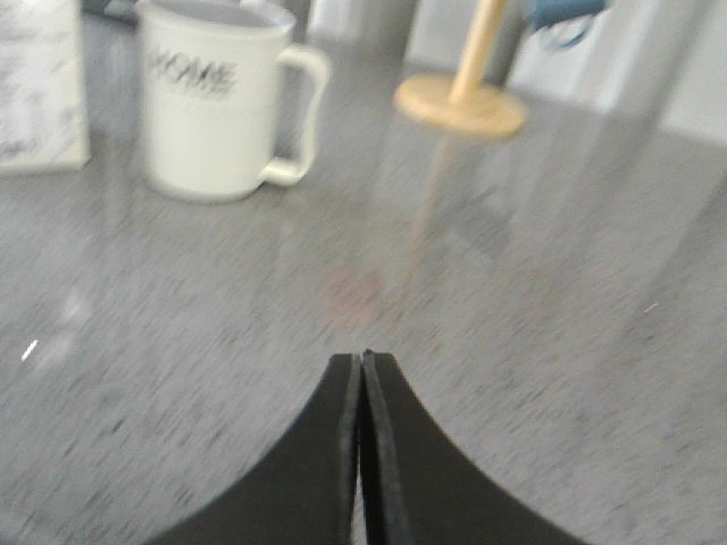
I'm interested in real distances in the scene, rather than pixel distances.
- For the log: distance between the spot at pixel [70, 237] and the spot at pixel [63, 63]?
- I'd say 3.8 inches.
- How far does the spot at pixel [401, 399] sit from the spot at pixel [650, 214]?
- Roughly 16.8 inches in a straight line.
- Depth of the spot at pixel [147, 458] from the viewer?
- Roughly 7.4 inches from the viewpoint.
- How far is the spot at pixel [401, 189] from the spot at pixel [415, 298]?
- 5.0 inches or so.
